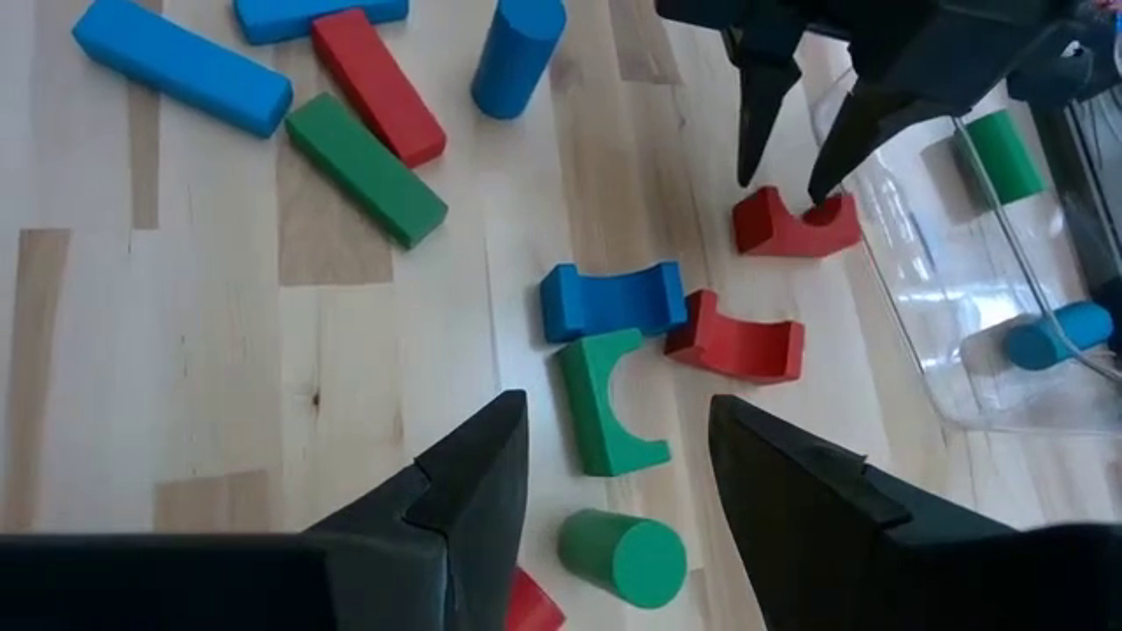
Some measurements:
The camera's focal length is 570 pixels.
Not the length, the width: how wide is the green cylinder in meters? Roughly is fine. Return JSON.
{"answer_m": 0.03}

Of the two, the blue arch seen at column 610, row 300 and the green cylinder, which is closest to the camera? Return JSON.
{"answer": "green cylinder"}

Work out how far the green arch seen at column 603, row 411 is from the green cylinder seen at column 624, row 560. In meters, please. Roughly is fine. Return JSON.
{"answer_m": 0.06}

